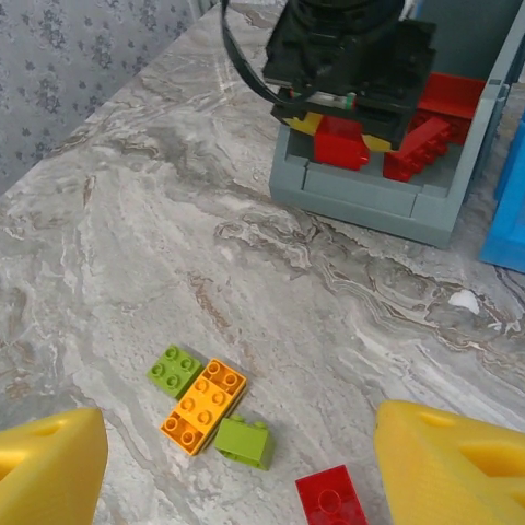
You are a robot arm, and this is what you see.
To line the orange brick seen at 203,405 up vertically with the red brick seen at 331,498 in the picture, must the orange brick seen at 203,405 slide to the right? yes
Reading this image like a line of English text, which would you reach first, the red brick seen at 331,498 or the orange brick seen at 203,405? the orange brick
